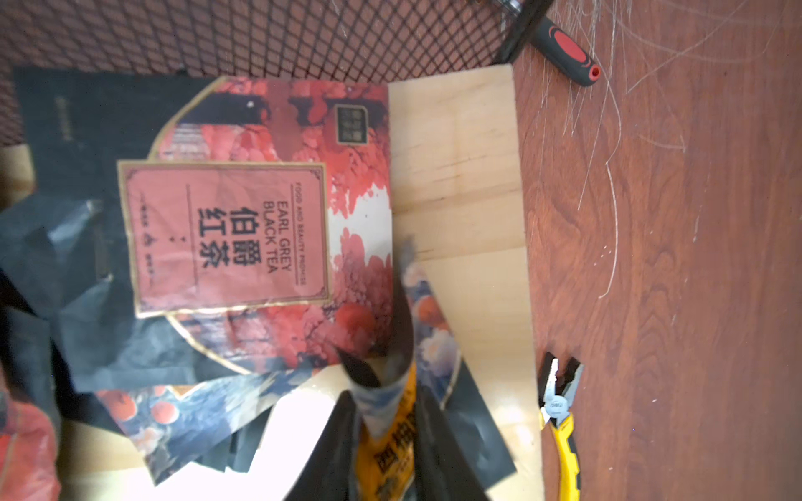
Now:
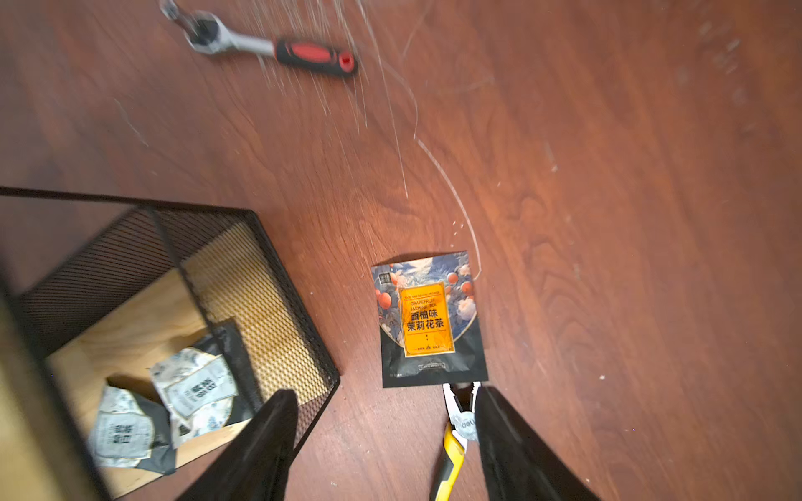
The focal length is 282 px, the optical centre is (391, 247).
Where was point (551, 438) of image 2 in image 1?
[599, 433]
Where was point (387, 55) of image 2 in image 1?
[616, 83]
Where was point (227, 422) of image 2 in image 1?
hidden
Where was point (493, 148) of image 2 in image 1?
[660, 202]
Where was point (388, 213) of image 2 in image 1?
[555, 215]
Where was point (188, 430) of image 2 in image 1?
hidden
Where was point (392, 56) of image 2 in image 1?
[620, 87]
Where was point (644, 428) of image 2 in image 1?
[663, 444]
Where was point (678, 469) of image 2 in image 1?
[672, 477]
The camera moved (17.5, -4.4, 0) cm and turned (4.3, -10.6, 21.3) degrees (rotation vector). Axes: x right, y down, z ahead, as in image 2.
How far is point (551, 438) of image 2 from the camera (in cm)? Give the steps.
In image 1: (599, 433)
Lens distortion: small, but non-square pixels can throw off triangulation
Estimated depth ≈ 21.5 cm
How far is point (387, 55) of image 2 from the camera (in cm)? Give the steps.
In image 1: (616, 83)
Lens distortion: small, but non-square pixels can throw off triangulation
Estimated depth ≈ 21.1 cm
